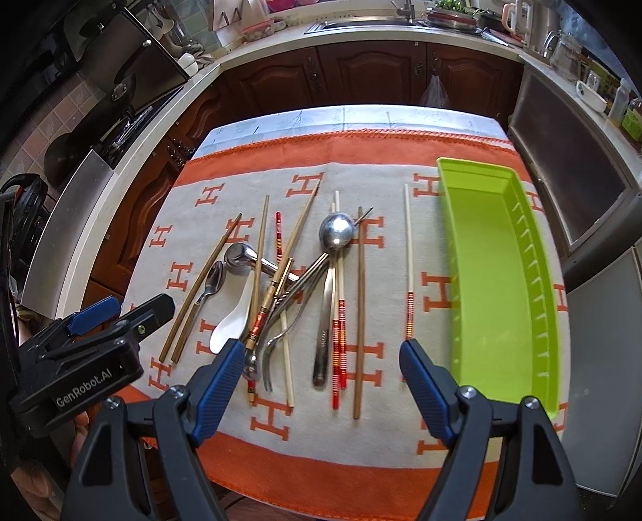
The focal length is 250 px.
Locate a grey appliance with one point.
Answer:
(573,188)

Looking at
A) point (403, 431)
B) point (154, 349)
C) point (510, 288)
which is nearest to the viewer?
point (403, 431)

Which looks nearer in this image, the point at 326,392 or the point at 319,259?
the point at 326,392

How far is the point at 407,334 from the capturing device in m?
0.227

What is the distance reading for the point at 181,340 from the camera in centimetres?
27.0

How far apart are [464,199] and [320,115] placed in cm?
32.3

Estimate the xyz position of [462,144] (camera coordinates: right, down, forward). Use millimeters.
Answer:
(231, -216, 312)

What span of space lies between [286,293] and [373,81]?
2.711 feet

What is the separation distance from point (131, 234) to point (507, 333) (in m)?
0.676

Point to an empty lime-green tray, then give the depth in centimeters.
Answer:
[489, 261], 23.4 centimeters

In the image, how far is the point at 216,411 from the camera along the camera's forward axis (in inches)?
3.17

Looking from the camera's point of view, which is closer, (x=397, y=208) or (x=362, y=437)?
(x=362, y=437)

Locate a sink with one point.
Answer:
(361, 22)

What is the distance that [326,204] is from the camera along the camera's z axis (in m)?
0.310

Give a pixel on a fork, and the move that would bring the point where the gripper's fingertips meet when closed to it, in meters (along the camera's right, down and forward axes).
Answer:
(269,344), offset (-0.055, 0.035, 0.116)

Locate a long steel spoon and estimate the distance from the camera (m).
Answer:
(335,240), 0.267 m

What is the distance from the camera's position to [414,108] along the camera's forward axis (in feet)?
1.238

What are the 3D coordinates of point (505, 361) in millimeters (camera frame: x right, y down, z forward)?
(189, 88, 189)

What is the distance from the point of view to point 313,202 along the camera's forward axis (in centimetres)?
31.6

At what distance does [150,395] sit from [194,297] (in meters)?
0.163

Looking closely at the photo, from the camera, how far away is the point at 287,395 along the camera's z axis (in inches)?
8.92

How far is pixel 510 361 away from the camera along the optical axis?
0.615 feet
